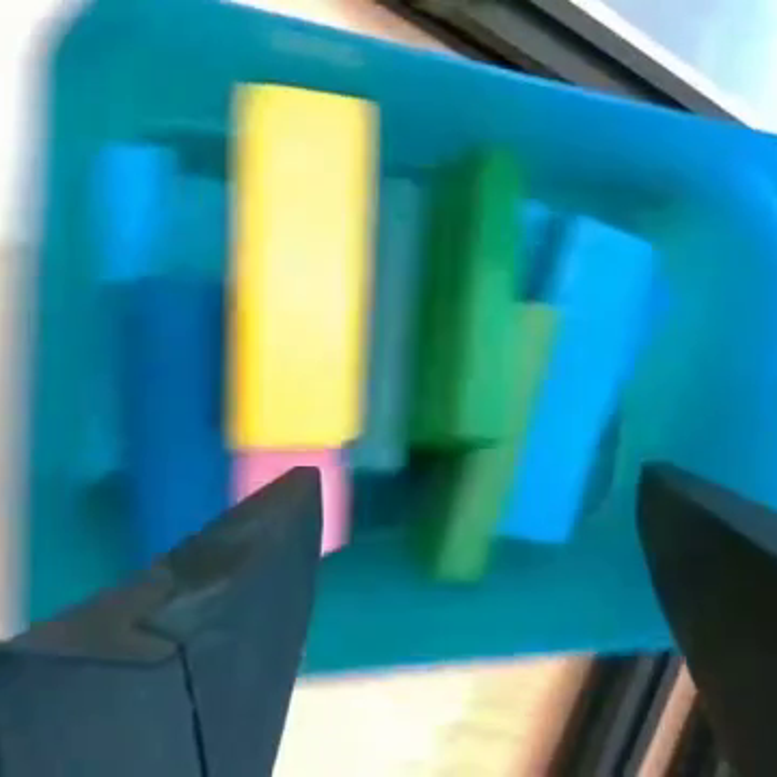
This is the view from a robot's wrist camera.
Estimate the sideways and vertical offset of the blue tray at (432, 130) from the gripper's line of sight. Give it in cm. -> 0.5 cm left, 5.5 cm up
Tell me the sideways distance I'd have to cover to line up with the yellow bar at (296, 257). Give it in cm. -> 3.4 cm left
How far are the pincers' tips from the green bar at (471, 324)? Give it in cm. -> 6.9 cm
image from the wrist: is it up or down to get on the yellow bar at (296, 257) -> up
